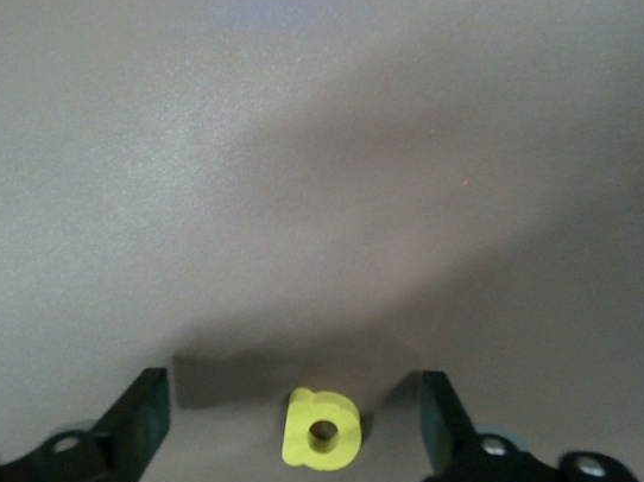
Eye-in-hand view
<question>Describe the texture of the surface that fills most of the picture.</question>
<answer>It looks smooth and matte with a fine, faint grain.</answer>
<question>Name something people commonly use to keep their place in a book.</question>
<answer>A bookmark</answer>
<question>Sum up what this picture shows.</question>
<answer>A robot gripper's two dark fingers are on either side of a small yellow letter-like piece on a plain greyish surface.</answer>
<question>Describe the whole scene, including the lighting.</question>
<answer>A small yellow piece with a round hole lies on a plain greyish surface, between two dark gripper fingers at the bottom of the view. Soft shadows fall across the surface, and its upper left is more brightly lit.</answer>
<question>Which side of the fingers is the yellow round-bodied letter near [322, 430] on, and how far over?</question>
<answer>right by 8 mm</answer>
